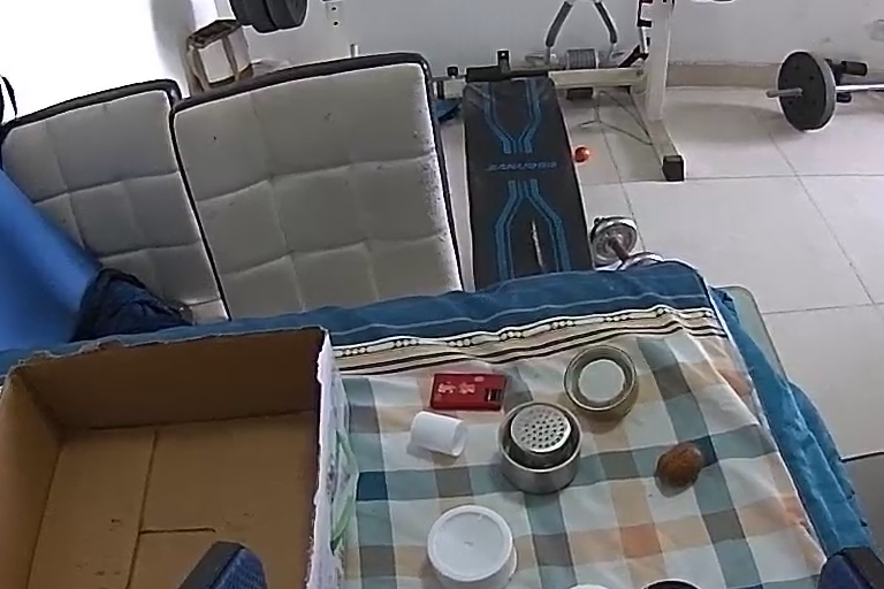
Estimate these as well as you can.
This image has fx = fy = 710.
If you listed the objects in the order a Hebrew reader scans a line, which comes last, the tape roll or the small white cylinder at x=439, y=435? the small white cylinder
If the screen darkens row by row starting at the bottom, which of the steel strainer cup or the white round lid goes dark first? the white round lid
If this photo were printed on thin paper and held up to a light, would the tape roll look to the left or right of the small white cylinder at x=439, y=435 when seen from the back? left
